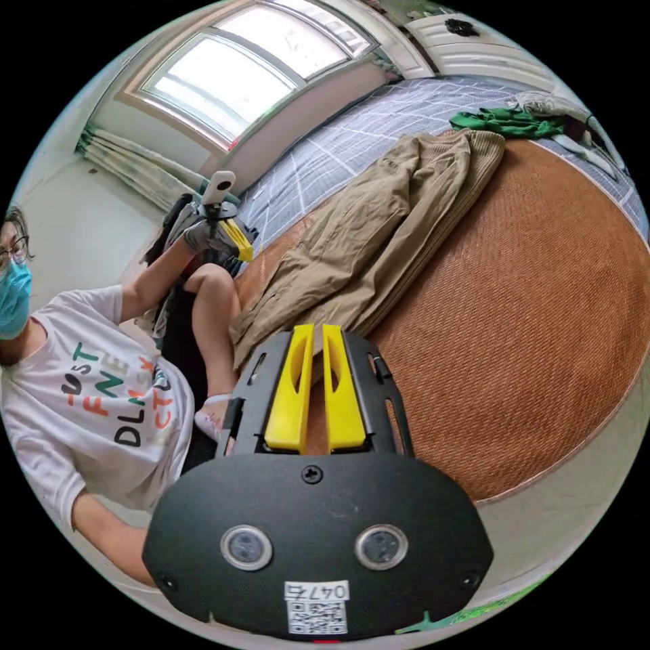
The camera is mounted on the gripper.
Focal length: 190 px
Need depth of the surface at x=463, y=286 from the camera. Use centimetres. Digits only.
20.0
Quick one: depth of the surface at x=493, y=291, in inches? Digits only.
6.9
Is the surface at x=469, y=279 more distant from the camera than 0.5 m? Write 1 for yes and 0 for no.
0
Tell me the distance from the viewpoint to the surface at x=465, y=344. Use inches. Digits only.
7.1
